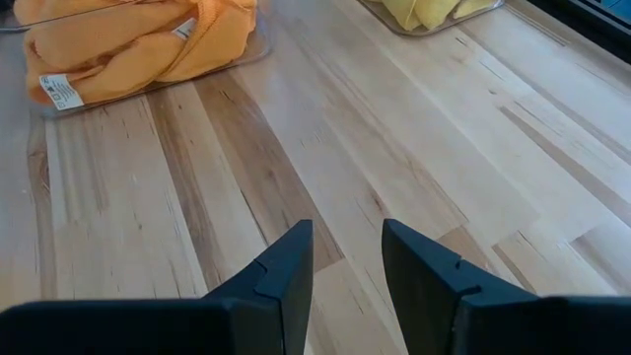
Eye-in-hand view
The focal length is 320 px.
[request] Would 30 cm of travel straight ahead put the fingertips further forward than the orange towel at 114,47? (Y/N)
[reply] Y
[request] Without moving the orange towel at 114,47, would the gripper need to be moved left to get in line with it? (Y/N)
[reply] Y
[request] gripper close to the white tag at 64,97: should it move right or left to line up?
[reply] Left
[request] Considering only up and down in the image, which one takes the gripper away from the white tag?
[reply] Down
[request] Looking at the photo, should the gripper move up or down to increase its distance from the orange towel at 114,47?
[reply] Down
[request] If we drive the gripper forward 30 cm, do the fingertips go past the point where they'd be even with the white tag? (Y/N)
[reply] Y
